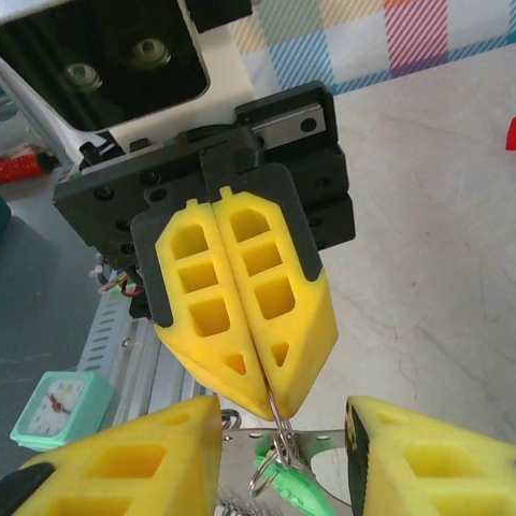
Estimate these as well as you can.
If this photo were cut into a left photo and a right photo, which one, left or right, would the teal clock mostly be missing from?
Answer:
Right.
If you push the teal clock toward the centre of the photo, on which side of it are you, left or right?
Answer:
Left.
